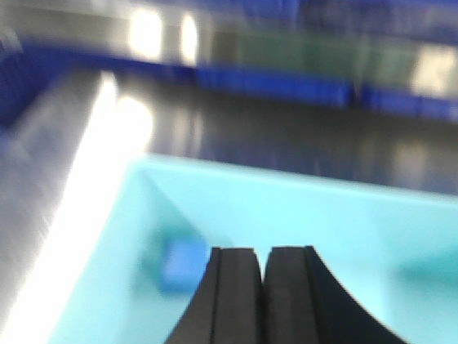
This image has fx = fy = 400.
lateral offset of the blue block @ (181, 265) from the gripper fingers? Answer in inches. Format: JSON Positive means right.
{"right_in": -2.4}
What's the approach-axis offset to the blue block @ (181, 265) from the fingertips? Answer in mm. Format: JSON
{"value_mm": 171}
